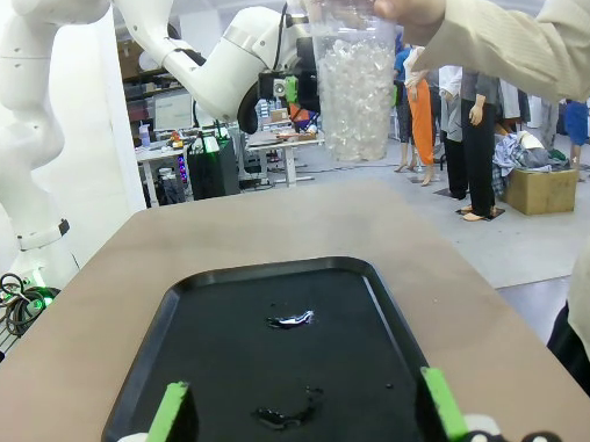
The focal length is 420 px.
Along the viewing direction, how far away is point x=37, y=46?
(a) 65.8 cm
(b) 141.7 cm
(a) 65.8 cm
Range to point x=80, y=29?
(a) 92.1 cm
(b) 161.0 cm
(b) 161.0 cm
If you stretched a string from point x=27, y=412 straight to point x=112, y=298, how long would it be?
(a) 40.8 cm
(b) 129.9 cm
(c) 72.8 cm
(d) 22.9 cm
(d) 22.9 cm
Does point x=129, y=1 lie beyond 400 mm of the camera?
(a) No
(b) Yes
(b) Yes
